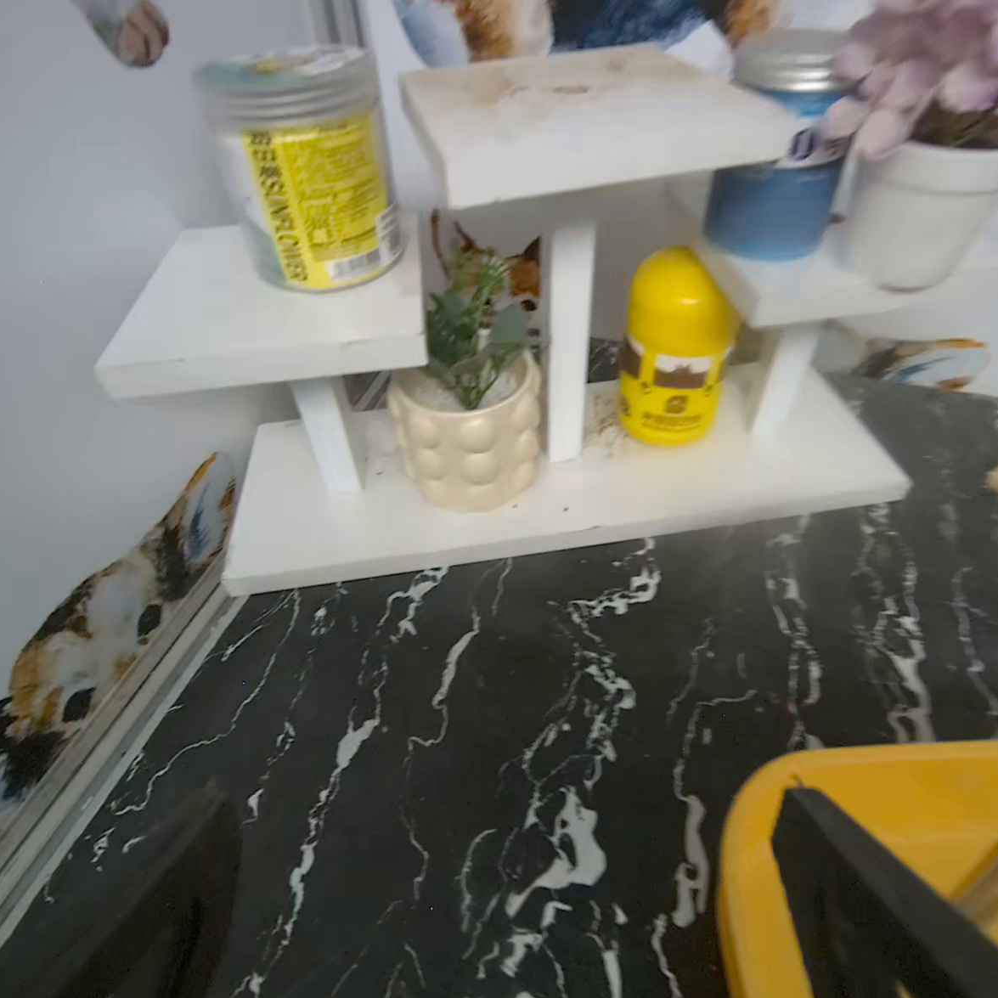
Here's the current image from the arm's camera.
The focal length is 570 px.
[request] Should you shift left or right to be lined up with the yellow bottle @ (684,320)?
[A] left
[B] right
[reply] B
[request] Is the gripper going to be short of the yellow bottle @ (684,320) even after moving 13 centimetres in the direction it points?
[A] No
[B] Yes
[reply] B
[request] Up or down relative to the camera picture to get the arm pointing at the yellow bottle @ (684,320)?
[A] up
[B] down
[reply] A
